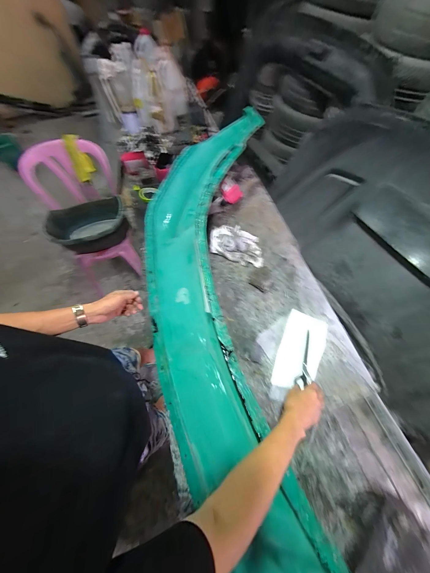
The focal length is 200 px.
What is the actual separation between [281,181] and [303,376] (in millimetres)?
1412

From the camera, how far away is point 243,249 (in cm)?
86.0

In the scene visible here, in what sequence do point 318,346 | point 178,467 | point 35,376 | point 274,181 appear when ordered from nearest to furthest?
1. point 35,376
2. point 178,467
3. point 318,346
4. point 274,181

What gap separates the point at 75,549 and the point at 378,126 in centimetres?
167.7

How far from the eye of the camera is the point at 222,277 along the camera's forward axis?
82.8 cm

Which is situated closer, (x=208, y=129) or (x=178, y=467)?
(x=178, y=467)

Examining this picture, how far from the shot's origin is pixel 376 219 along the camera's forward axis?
1.156 m

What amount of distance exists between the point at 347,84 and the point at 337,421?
2.094 m

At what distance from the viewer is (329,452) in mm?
546

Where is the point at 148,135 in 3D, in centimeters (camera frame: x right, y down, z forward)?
(-41.1, -93.4, 125.8)

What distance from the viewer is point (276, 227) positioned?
0.963 meters

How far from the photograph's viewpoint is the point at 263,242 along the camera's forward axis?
36.70 inches

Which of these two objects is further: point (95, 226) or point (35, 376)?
point (95, 226)

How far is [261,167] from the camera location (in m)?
1.996

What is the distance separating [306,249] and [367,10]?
153.0cm

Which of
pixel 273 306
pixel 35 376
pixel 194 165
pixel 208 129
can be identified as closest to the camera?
pixel 35 376

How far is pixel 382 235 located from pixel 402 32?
4.178ft

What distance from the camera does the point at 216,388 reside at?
602 millimetres

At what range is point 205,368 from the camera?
2.090ft

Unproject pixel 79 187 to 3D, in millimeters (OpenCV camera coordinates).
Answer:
(-821, -599, 1236)

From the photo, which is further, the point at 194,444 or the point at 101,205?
the point at 101,205

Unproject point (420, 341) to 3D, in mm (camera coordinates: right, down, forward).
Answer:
(1059, 285, 1050)

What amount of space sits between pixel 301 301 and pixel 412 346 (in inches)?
32.61
